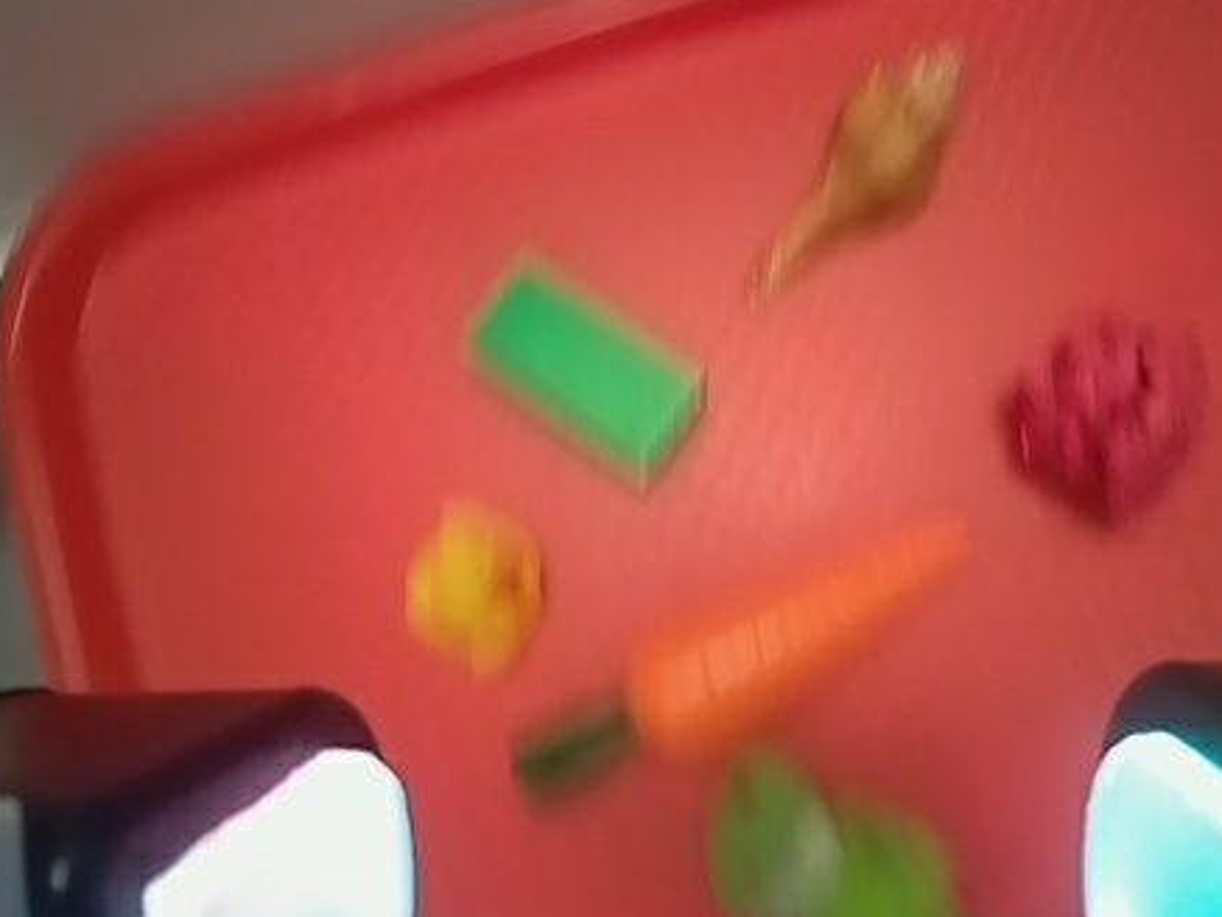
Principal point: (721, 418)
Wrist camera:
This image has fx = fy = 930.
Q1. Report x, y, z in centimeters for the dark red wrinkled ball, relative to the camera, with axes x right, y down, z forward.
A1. [10.1, 0.0, 24.1]

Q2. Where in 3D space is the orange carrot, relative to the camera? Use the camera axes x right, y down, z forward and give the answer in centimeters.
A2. [0.0, 6.5, 23.8]

